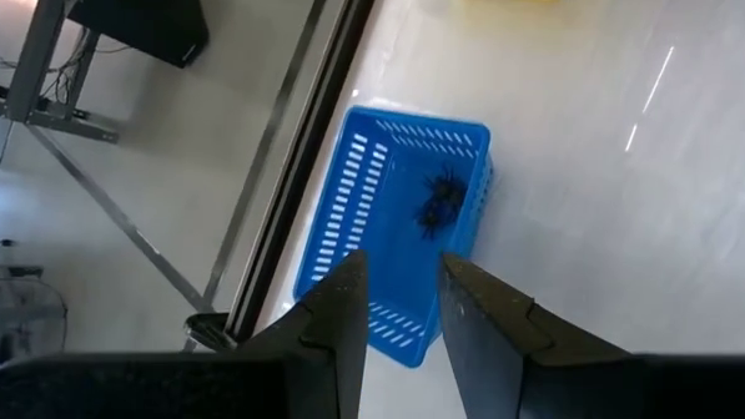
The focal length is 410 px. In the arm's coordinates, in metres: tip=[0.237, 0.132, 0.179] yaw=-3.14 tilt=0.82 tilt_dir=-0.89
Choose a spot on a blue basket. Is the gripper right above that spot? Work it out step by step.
Blue basket: pixel (397, 149)
Where the gripper would land: (546, 288)
Offset right in the picture ≈ -0.101 m
Offset up in the picture ≈ 0.114 m
Picture right, in the arm's axes = (cos(yaw), sin(yaw)) = (cos(-3.14), sin(-3.14)) = (-1.000, -0.002)
Picture up, in the arm's axes = (-sin(yaw), cos(yaw)) = (0.002, -1.000)
Move = offset right * picture right + offset up * picture up = -0.101 * (-1.000, -0.002) + 0.114 * (0.002, -1.000) = (0.101, -0.114) m
Goal = tip + move = (0.237, 0.132) + (0.101, -0.114) = (0.338, 0.018) m
Length of the move = sqrt(0.101^2 + (-0.114)^2) = 0.152 m
Lined up (within 0.02 m)? 0.152 >= 0.02, so no
